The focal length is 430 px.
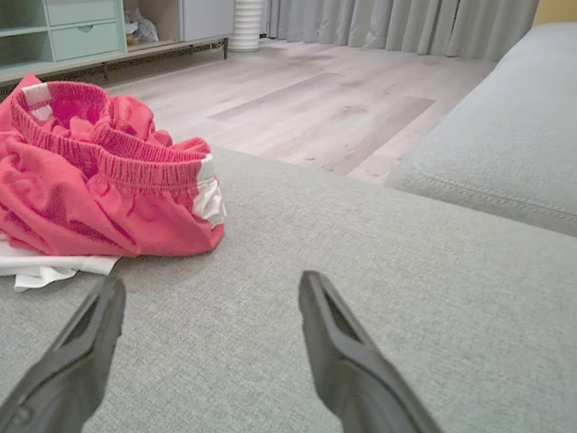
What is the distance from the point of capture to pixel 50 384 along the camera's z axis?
0.067 meters

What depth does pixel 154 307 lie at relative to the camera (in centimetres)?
23.9

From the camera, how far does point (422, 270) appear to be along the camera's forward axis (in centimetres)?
29.2

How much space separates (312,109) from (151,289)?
76.31 inches

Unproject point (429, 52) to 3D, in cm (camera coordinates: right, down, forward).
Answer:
(105.1, -124.1, 363.3)

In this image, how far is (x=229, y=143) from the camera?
1637mm

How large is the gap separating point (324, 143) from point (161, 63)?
5.801 ft

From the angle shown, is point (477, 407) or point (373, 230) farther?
point (373, 230)

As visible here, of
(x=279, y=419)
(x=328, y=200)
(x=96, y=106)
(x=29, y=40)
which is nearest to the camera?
(x=279, y=419)

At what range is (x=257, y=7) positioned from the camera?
334.4cm

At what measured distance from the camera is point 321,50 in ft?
11.963

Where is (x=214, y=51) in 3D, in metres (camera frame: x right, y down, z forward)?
(-0.582, -1.278, 3.399)

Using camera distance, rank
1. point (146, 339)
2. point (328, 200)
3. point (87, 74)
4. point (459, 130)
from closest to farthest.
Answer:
point (146, 339), point (328, 200), point (459, 130), point (87, 74)

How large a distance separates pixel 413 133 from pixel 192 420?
1800mm

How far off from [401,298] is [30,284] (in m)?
0.224

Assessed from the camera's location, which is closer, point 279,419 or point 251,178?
point 279,419

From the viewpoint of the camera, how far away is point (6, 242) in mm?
257

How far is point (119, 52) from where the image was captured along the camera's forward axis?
227.9 centimetres

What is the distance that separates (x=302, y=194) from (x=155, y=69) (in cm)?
270.7

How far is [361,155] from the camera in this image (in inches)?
63.48

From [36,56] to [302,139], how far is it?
1381 millimetres

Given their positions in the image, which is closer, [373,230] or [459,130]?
[373,230]

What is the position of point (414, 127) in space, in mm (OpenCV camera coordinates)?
(505, -363, 1938)
